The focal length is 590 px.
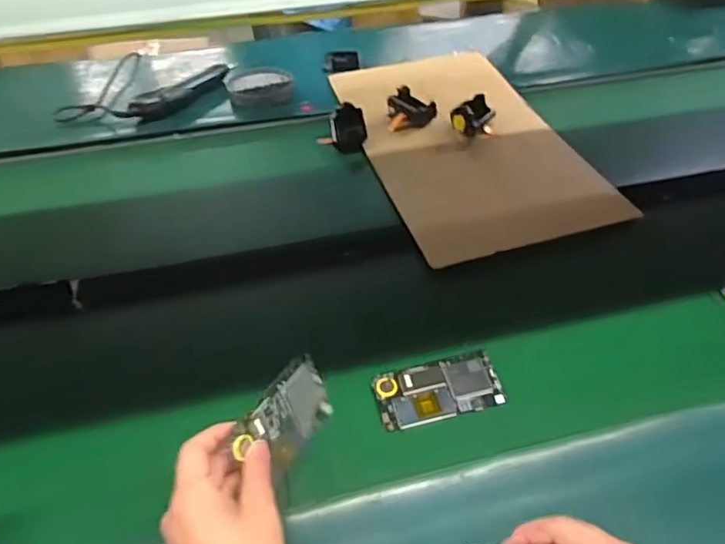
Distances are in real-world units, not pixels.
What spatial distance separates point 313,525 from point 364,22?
123.4cm

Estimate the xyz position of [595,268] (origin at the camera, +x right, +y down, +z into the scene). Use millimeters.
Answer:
(310, -5, 768)

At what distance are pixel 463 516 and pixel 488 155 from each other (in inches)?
22.58

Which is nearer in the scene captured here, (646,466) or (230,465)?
(230,465)

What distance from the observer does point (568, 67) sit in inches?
56.81

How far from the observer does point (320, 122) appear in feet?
3.212

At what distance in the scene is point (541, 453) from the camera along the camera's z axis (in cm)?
52.4

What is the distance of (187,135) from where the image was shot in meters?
0.973

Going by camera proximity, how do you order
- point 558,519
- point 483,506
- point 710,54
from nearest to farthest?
point 558,519
point 483,506
point 710,54

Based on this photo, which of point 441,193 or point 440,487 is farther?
point 441,193

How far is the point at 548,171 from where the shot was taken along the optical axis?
0.855 m

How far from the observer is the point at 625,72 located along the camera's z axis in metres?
1.400

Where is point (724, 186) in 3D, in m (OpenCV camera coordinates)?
(0.670, -0.158, 1.051)

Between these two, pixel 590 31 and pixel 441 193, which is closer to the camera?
pixel 441 193

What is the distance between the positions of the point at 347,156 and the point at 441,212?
0.174m

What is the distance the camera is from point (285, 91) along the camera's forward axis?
1035mm

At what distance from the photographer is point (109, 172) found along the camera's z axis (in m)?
0.918

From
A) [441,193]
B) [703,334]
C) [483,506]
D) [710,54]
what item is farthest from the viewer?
[710,54]

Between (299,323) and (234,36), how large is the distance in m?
1.160

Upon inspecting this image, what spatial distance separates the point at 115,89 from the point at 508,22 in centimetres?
84.7

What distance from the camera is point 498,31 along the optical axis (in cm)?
130.4

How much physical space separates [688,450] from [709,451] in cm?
1.8

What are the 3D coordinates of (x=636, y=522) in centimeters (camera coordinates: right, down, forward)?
(24.0, 21.7, 50.4)
